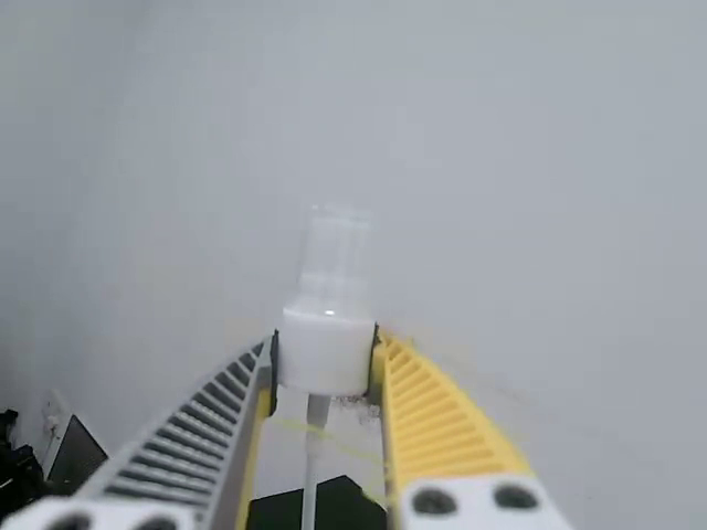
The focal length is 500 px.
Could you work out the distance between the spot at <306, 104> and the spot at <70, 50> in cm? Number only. 54.9
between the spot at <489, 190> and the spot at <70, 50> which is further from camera spot at <70, 50>
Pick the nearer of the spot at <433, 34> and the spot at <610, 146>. spot at <610, 146>
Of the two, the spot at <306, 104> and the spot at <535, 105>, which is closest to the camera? spot at <535, 105>
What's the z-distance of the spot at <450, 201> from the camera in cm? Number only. 46.1
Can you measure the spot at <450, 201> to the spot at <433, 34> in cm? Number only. 15.7
